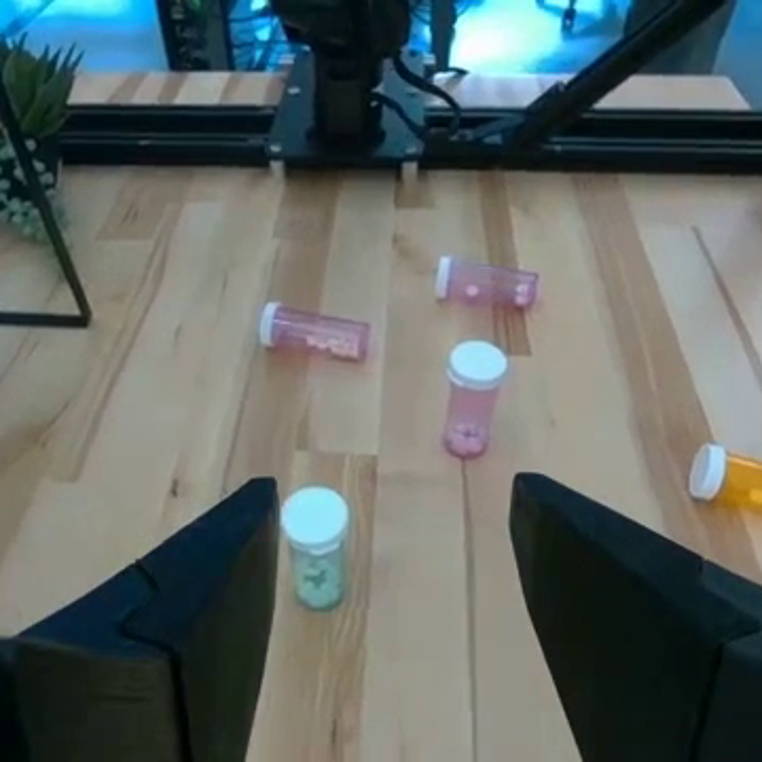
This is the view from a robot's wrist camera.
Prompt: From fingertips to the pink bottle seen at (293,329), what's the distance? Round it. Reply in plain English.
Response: Distance from the fingertips to the pink bottle seen at (293,329): 30 cm.

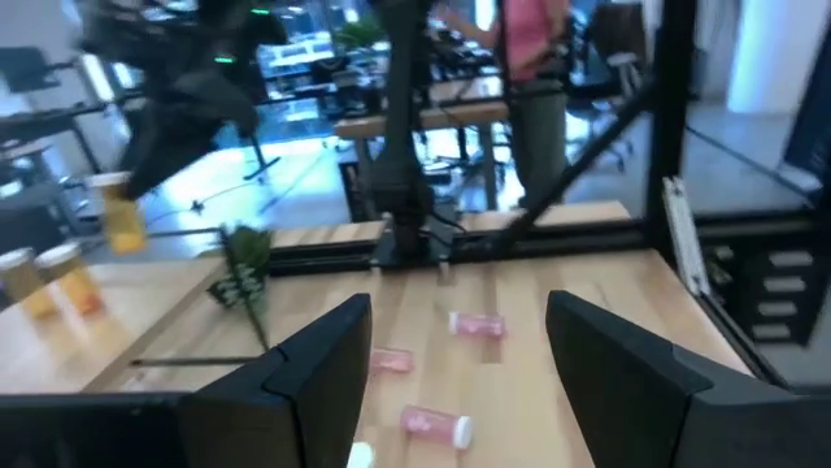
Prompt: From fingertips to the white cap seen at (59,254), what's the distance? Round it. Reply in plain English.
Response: Distance from the fingertips to the white cap seen at (59,254): 41 cm.

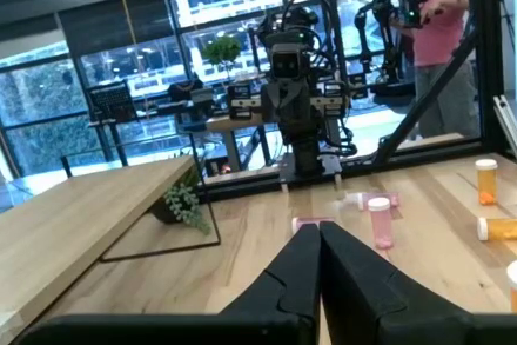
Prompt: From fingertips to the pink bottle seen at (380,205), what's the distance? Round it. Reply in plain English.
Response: Distance from the fingertips to the pink bottle seen at (380,205): 37 cm.

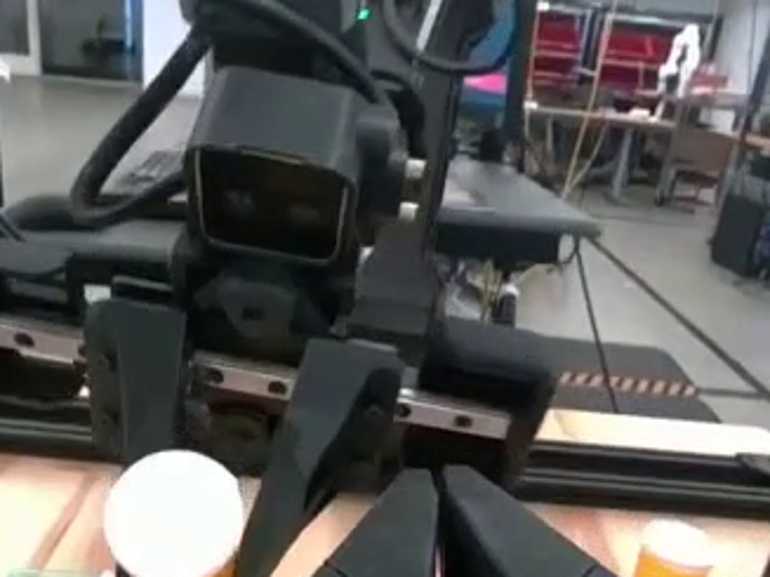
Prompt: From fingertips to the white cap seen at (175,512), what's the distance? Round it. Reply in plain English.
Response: Distance from the fingertips to the white cap seen at (175,512): 6 cm.

